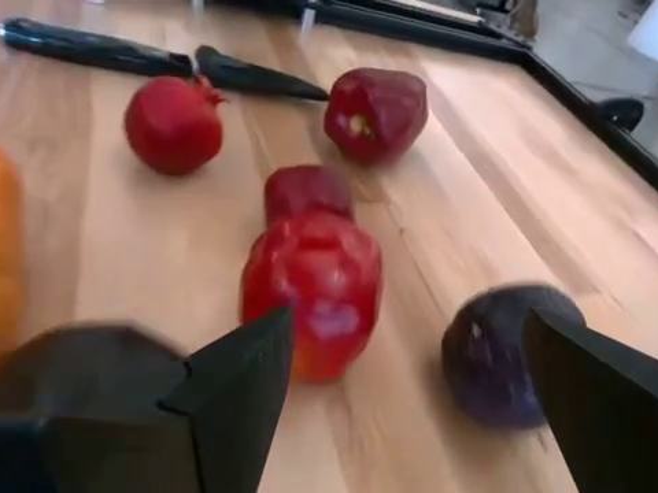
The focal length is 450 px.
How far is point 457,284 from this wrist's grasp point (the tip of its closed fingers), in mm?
149

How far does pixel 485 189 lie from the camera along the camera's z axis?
330 millimetres

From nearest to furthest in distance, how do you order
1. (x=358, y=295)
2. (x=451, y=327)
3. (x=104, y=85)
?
(x=358, y=295) → (x=451, y=327) → (x=104, y=85)

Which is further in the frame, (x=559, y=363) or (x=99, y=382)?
(x=99, y=382)

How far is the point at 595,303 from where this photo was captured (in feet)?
0.880

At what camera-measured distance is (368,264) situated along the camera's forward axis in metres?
0.165

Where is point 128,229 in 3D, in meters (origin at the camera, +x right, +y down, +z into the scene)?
(-0.092, -0.008, 0.215)

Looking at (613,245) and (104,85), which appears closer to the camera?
(104,85)

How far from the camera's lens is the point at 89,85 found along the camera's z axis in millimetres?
287

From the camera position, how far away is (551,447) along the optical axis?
0.617 ft

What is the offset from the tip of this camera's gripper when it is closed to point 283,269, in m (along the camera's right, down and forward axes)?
(-0.036, -0.012, 0.048)

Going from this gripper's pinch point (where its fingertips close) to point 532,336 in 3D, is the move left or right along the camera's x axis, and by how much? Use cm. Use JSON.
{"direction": "right", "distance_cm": 2.6}

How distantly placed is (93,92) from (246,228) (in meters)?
0.138

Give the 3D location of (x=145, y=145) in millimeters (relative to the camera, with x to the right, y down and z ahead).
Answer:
(-88, -49, 227)

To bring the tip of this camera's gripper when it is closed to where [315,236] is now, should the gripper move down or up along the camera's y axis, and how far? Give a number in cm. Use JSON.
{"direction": "up", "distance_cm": 2.3}

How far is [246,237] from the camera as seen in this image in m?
0.230

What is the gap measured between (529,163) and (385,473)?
31.2cm

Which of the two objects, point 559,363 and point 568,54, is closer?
point 559,363

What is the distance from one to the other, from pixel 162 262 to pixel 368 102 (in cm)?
15.3

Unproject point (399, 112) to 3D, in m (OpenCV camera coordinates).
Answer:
(0.045, -0.084, 0.281)

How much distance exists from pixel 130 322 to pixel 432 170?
0.229 meters

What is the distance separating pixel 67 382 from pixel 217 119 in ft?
0.525

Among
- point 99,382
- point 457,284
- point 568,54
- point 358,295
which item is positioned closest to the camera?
point 99,382

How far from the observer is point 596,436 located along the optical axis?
0.244ft

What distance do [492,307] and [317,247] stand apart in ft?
0.247

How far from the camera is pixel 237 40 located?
39.0 centimetres

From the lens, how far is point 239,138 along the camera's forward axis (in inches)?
11.41
